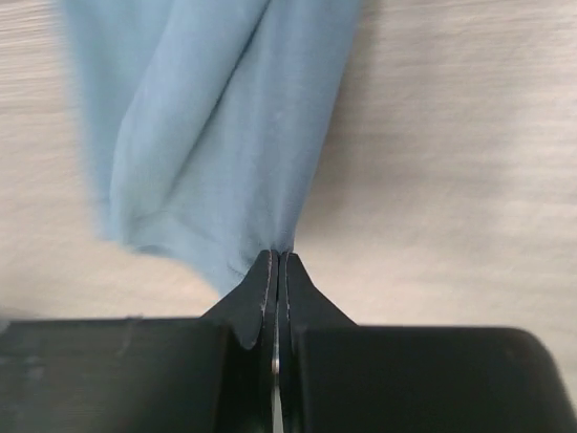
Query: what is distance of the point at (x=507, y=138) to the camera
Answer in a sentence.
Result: Its depth is about 18.4 centimetres.
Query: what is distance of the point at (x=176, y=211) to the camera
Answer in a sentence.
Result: Its depth is about 24.6 centimetres.
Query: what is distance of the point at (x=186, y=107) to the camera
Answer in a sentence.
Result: Its depth is about 20.9 centimetres.
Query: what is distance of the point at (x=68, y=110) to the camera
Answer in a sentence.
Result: Its depth is about 25.3 centimetres.
